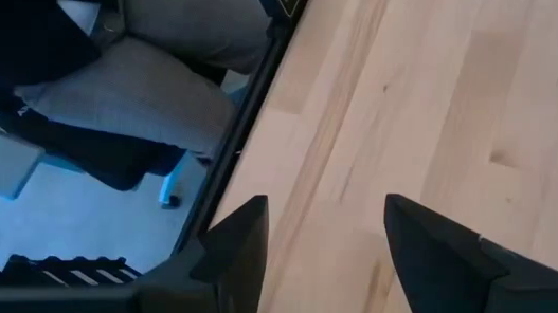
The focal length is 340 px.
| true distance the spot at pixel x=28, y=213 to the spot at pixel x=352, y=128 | 1686 mm |
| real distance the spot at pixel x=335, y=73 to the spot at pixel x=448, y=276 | 323 mm |
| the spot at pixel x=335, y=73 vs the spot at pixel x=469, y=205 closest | the spot at pixel x=469, y=205 |
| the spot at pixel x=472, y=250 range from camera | 67 mm |
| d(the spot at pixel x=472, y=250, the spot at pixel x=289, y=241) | 282 mm |
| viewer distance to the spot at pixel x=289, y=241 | 340 mm |
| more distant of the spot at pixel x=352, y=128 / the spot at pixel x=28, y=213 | the spot at pixel x=28, y=213 |
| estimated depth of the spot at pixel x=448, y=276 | 73 mm |
